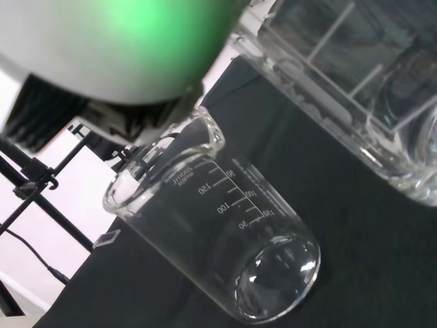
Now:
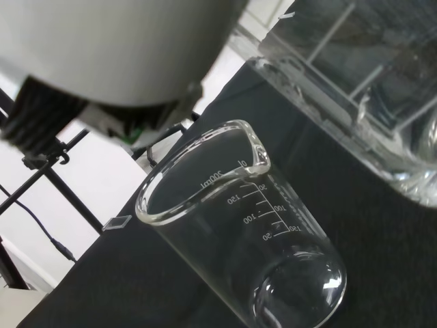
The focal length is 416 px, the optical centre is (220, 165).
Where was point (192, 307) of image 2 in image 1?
[179, 306]
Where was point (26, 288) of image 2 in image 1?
[23, 314]
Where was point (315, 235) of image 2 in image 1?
[287, 216]
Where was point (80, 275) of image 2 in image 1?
[72, 294]
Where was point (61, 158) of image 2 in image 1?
[49, 183]
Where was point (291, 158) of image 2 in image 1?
[267, 153]
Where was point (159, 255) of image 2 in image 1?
[147, 262]
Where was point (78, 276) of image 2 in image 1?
[71, 295]
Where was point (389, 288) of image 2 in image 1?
[361, 257]
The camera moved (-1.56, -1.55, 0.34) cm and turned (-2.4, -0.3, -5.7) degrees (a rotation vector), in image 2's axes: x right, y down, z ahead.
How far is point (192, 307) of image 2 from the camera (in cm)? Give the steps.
In image 1: (179, 306)
Lens distortion: small
Corrected for the turn = (179, 306) rotated by (2.4, 0.3, 5.7) degrees = (169, 282)
Parallax in y = 282 - 307 = -25 px
Pixels from centre = 282 - 165 = 117 px
Depth = (focal length * move down - pixels from centre * move ahead) / parallax = (416 * (-1.55) - 117 * 0.34) / (-25) = (-644.8 - 39.78) / (-25) = -684.58 / (-25) = 27.4 cm
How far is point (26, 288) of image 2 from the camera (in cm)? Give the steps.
In image 1: (23, 314)
Lens distortion: small
Corrected for the turn = (23, 314) rotated by (2.4, 0.3, 5.7) degrees = (15, 275)
Parallax in y = 275 - 288 = -13 px
Pixels from centre = 275 - 165 = 110 px
Depth = (focal length * move down - pixels from centre * move ahead) / parallax = (416 * (-1.55) - 110 * 0.34) / (-13) = (-644.8 - 37.4) / (-13) = -682.2 / (-13) = 52.5 cm
